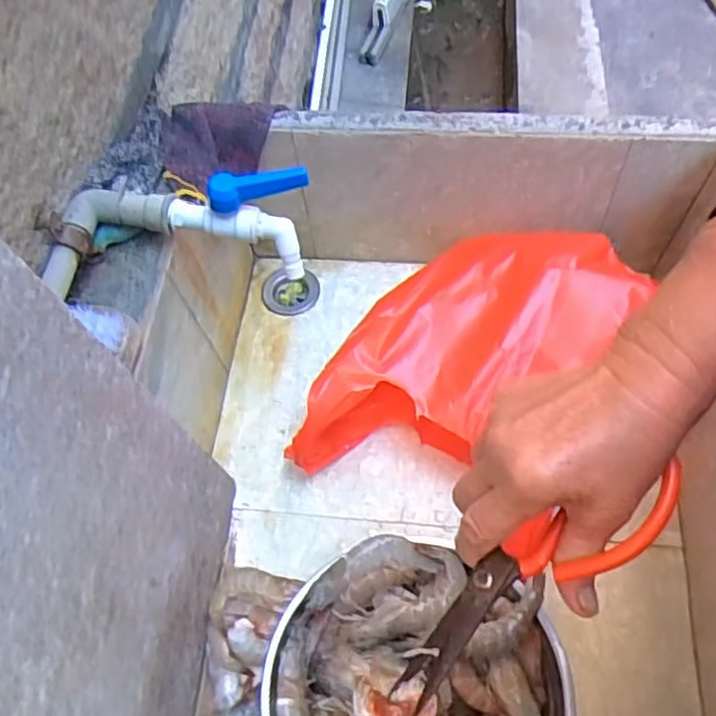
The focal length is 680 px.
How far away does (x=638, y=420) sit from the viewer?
1.021 ft

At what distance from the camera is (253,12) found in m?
1.12

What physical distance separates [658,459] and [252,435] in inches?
17.62

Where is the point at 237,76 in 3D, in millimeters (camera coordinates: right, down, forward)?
(-183, -427, 1031)

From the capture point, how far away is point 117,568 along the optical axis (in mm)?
441

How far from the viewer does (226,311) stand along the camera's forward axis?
69.9 centimetres

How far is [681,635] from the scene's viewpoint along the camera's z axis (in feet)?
1.87

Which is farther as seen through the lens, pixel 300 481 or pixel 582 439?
pixel 300 481

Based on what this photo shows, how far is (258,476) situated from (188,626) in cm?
15.5

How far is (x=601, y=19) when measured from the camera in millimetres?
1955

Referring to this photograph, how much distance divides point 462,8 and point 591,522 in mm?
2305

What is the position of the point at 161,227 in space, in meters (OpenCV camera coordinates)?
(-0.156, -0.104, 0.541)

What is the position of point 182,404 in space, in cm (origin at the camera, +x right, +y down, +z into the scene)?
(-15.4, 4.1, 59.7)

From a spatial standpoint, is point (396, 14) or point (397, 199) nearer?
point (397, 199)

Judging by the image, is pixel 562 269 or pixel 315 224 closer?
pixel 562 269

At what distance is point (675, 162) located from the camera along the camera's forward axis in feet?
2.00

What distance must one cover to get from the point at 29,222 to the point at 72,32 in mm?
168

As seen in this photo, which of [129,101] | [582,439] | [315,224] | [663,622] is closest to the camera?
[582,439]

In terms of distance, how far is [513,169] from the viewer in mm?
638

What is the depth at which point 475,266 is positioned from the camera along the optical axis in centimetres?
66.1

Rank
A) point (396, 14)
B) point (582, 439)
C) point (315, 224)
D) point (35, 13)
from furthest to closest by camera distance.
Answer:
point (396, 14), point (315, 224), point (35, 13), point (582, 439)

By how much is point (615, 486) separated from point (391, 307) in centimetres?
37.0

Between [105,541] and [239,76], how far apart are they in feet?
2.72
